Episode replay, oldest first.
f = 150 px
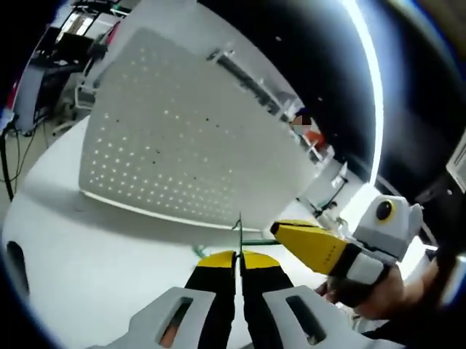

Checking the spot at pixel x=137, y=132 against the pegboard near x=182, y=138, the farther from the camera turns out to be the pegboard near x=182, y=138.
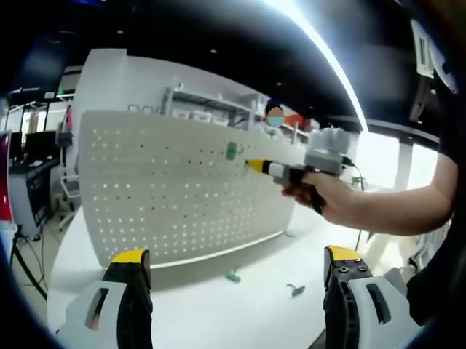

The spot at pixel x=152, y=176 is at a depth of 27.8 cm.
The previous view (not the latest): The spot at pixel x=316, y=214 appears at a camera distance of 209.1 cm.
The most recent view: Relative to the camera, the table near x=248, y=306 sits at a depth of 26.1 cm.
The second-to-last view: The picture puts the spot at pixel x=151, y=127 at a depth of 24.2 cm.
